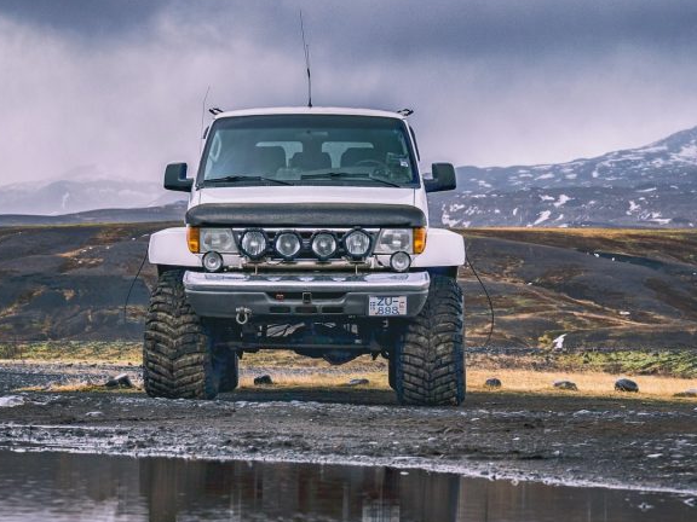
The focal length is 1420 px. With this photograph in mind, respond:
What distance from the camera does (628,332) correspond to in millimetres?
59532

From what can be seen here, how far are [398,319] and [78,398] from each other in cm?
585

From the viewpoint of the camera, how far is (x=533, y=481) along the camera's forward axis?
11084 millimetres

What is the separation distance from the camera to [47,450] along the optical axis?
1309 cm

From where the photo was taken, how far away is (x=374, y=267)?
16864 millimetres

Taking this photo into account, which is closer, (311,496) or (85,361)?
(311,496)

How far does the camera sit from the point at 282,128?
18519 mm

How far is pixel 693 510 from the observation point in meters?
9.36

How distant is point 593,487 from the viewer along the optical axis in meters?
10.7

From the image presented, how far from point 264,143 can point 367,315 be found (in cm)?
303

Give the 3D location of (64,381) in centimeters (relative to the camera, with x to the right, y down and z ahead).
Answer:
(-773, 328, 3851)

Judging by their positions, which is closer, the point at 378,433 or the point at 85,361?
the point at 378,433

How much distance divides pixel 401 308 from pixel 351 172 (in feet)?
7.04

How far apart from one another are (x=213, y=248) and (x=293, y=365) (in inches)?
1177

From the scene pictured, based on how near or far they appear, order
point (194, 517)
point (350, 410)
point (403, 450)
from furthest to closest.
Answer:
point (350, 410)
point (403, 450)
point (194, 517)

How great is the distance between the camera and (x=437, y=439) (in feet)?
46.4

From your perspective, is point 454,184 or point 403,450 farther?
point 454,184

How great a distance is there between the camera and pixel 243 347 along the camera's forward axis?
18180 mm

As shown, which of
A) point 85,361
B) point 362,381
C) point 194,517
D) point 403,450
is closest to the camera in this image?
point 194,517

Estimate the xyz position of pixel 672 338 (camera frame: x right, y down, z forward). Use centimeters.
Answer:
(1271, 307, 5618)

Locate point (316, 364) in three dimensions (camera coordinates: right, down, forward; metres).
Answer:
(-1.08, 3.49, 47.99)

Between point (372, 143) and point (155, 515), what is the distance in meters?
10.5

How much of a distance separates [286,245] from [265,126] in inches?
95.9
